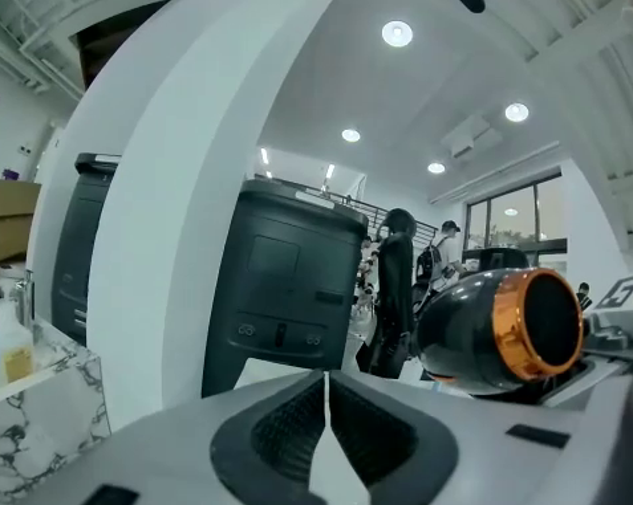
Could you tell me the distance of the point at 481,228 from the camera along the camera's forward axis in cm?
527.5

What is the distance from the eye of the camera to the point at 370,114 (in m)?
4.582

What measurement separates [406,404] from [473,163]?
7.217 m

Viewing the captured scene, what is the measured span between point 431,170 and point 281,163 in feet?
15.683

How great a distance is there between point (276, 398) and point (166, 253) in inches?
13.83

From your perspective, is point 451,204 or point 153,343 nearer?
point 153,343

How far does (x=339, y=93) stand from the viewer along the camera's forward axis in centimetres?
419.9

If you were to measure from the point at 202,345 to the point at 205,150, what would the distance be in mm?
492

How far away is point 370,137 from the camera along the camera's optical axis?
5.251 m

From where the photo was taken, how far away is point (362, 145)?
555.1 centimetres

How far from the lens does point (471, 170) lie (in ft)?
16.079

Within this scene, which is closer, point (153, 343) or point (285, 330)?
point (153, 343)

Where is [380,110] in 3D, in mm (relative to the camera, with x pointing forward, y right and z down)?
(4410, 1567, -3634)

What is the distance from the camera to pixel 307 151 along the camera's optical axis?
20.577 feet

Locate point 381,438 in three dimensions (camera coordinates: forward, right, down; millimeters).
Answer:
(59, 26, 74)

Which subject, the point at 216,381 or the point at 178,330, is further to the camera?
the point at 216,381

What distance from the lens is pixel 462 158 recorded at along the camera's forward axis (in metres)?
4.829

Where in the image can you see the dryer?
[506, 333]
